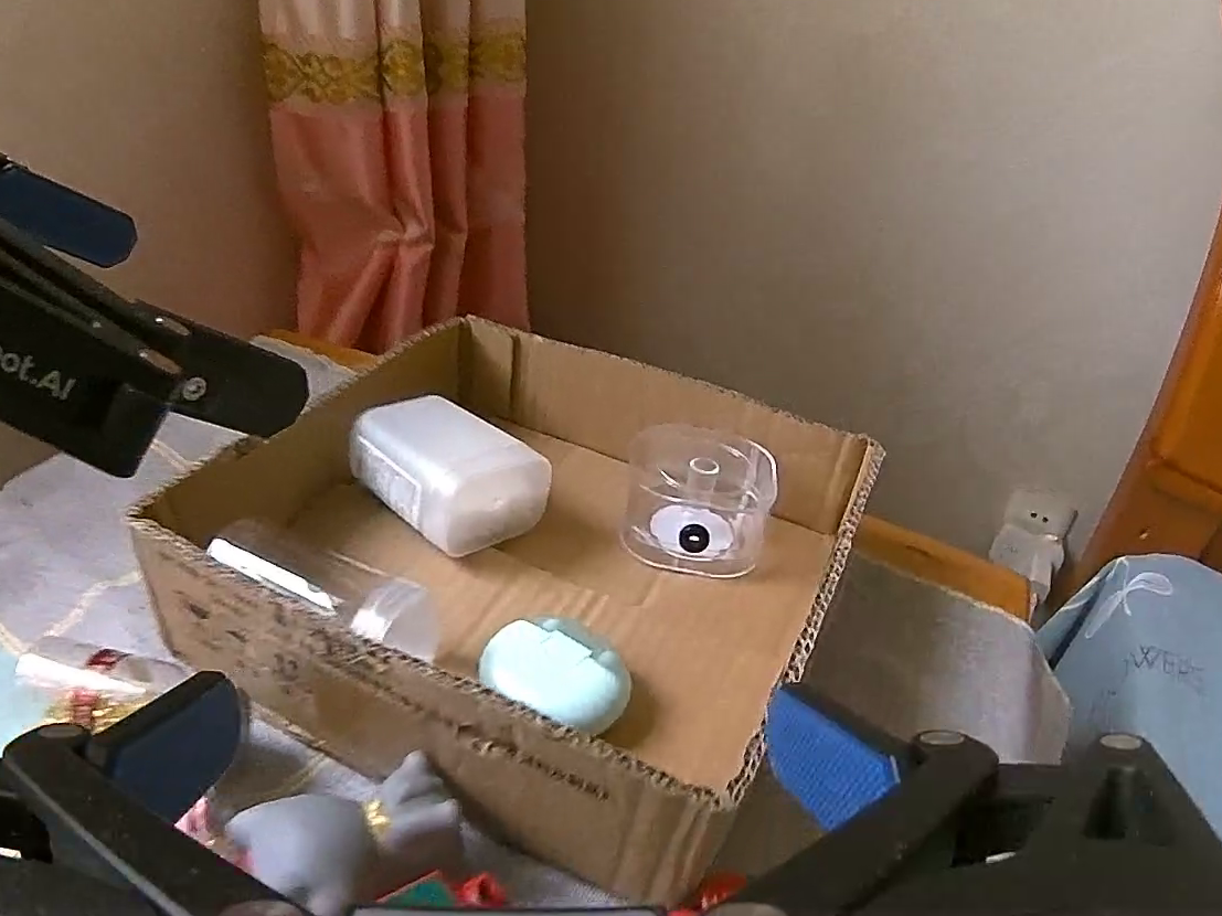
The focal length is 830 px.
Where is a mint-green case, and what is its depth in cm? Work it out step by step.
Location: (558, 675)
Edge pixels: (492, 635), (628, 703)
Size in the image = √((628 - 492)² + (703 - 635)²) = 152 px
Real size ≈ 6.0 cm
Distance from the camera = focal length × real size / size in the image = 830 × 6.0 / 152 = 32.8 cm
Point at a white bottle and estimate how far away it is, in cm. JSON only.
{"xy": [453, 474], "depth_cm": 37.0}
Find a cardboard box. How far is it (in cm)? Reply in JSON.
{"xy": [491, 736], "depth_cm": 24.9}
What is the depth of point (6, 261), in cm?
11.2
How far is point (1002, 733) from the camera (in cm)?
32.6
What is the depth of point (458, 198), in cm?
75.5
